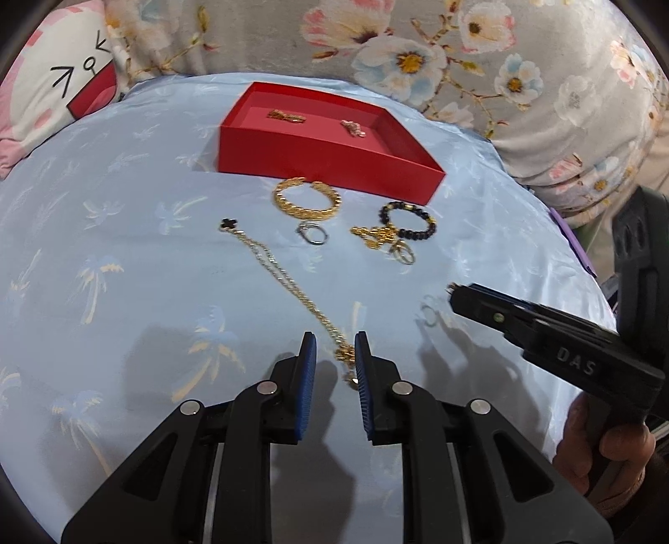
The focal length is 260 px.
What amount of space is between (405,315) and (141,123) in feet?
1.40

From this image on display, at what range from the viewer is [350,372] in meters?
0.14

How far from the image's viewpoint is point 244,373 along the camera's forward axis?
4.72 inches

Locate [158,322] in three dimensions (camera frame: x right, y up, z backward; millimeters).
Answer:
(-100, -29, -119)

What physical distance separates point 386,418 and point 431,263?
0.18 m

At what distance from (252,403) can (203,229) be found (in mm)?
143

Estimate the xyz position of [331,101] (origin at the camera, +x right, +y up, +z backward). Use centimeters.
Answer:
(-0.6, 29.4, -37.6)

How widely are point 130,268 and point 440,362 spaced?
0.717 ft

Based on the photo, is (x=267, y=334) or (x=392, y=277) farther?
(x=392, y=277)

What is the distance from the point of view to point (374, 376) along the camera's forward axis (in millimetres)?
85

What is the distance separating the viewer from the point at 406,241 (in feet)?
0.77

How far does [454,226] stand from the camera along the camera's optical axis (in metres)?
0.28

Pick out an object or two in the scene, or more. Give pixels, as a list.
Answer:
- gold chain (288, 285)

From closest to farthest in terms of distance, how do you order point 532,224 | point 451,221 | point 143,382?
point 143,382 < point 451,221 < point 532,224

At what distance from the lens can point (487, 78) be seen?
1.422 ft

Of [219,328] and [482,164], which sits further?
[482,164]

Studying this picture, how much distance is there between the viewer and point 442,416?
6.4 cm

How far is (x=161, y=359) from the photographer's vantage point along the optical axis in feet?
0.35
